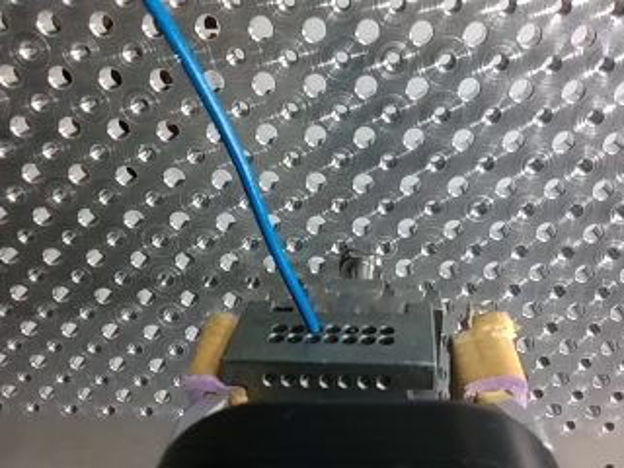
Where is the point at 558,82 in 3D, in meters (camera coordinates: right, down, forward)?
(0.095, -0.058, 0.223)

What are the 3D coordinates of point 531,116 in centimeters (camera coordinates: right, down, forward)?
(8.7, -4.7, 22.9)

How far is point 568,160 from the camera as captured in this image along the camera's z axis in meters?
0.235

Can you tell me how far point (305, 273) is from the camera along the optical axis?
10.59 inches

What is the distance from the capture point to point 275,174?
24.9 centimetres

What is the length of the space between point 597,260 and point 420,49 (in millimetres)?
122

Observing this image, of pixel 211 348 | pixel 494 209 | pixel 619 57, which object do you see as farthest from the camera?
pixel 494 209

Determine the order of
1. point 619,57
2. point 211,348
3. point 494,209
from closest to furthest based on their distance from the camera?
point 211,348 → point 619,57 → point 494,209

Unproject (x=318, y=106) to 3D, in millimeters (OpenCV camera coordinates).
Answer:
(3, -51, 235)

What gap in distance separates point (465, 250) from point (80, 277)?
0.177 meters

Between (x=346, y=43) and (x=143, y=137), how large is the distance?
0.298 feet

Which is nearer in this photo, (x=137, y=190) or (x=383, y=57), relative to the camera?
(x=383, y=57)

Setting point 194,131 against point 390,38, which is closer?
point 390,38

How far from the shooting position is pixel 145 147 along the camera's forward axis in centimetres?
24.9

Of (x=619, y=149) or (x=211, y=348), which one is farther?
(x=619, y=149)

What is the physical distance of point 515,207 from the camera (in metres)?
0.246

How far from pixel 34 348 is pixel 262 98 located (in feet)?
0.566

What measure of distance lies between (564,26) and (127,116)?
17.2 centimetres

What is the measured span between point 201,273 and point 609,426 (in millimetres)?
222

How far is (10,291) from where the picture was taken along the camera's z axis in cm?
28.6

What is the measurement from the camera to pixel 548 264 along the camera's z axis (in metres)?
0.256

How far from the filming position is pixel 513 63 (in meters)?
0.221

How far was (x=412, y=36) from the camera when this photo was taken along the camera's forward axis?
0.221 meters
